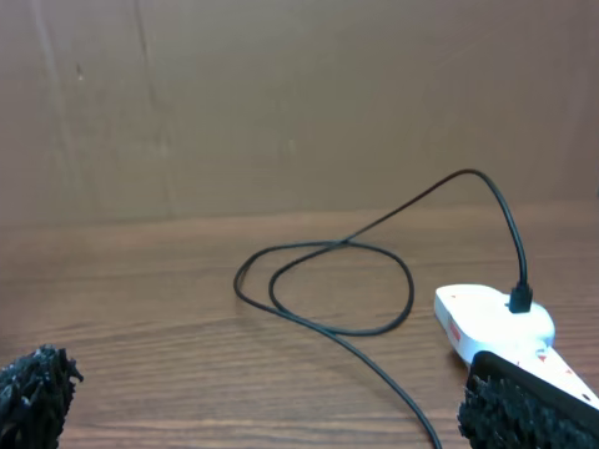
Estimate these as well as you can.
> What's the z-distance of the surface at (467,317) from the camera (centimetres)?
Maybe 32.6 cm.
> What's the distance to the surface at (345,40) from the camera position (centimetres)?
53.5 cm or so.
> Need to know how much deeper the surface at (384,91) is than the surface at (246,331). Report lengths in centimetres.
Close to 17.2 cm.
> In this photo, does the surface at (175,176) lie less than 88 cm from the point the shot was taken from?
Yes.
